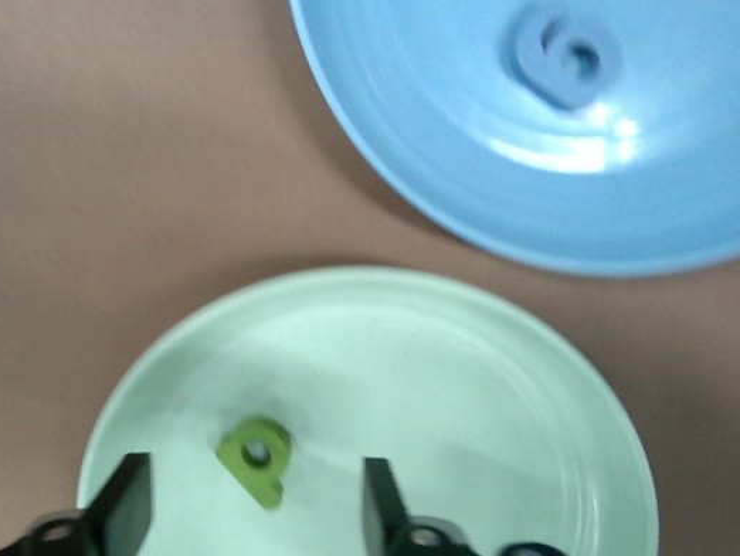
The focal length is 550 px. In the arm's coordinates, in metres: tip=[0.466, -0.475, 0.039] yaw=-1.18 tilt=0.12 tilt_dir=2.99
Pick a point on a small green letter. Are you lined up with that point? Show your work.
Small green letter: at (258, 460)
Spot straight below the gripper: (267, 447)
Error right in the picture ≈ -0.004 m
Error up in the picture ≈ -0.007 m
Picture right, in the arm's axes = (cos(yaw), sin(yaw)) = (cos(-1.18), sin(-1.18)) = (0.381, -0.925)
Picture up, in the arm's axes = (-sin(yaw), cos(yaw)) = (0.925, 0.381)
Move = error right × picture right + error up × picture up = -0.004 × (0.381, -0.925) + (-0.007) × (0.925, 0.381) = (-0.008, 0.001) m
Goal = tip + move = (0.466, -0.475) + (-0.008, 0.001) = (0.458, -0.474) m
Distance to move = √((-0.008)² + 0.001²) = 0.008 m
Lined up (within 0.02 m)? 0.008 < 0.02, so yes
